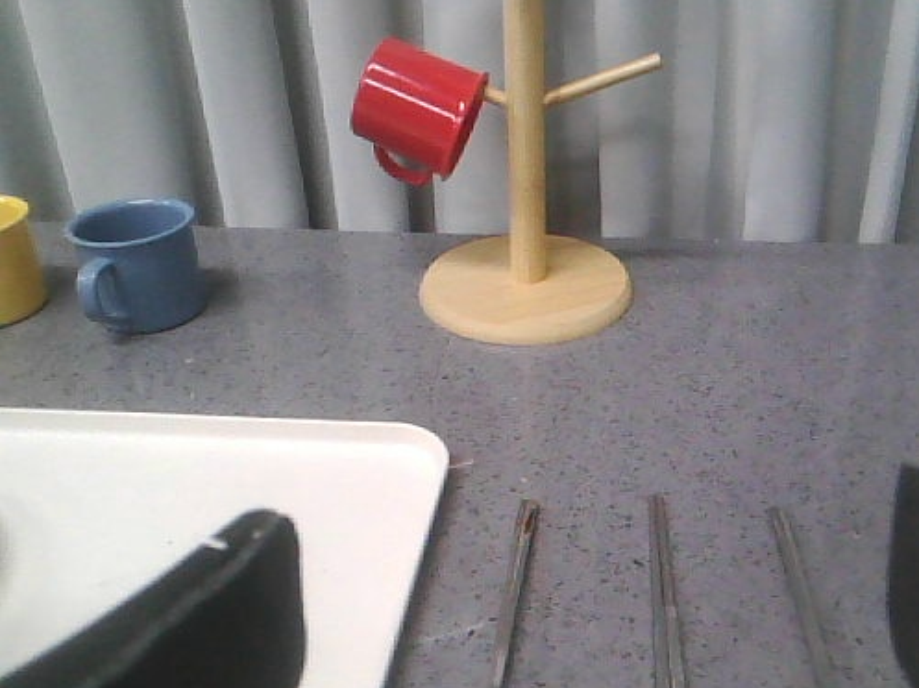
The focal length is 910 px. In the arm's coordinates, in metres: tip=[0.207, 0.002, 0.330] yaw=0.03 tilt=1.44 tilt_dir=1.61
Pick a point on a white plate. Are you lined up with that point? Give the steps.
White plate: at (106, 496)
Where the gripper would land if lowered vertically: below the picture
Gap right in the picture: about -0.252 m
Gap up in the picture: about 0.270 m
Picture right, in the arm's axes = (cos(yaw), sin(yaw)) = (cos(0.03), sin(0.03)) = (1.000, 0.030)
Picture up, in the arm's axes = (-sin(yaw), cos(yaw)) = (-0.030, 1.000)
Move = gap right * picture right + gap up * picture up = -0.252 * (1.000, 0.030) + 0.270 * (-0.030, 1.000) = (-0.260, 0.262) m
New position = tip + move = (0.207, 0.002) + (-0.260, 0.262) = (-0.053, 0.264) m
Distance to move = sqrt((-0.260)^2 + 0.262^2) = 0.369 m
Lined up (within 0.02 m)? 0.369 >= 0.02, so no
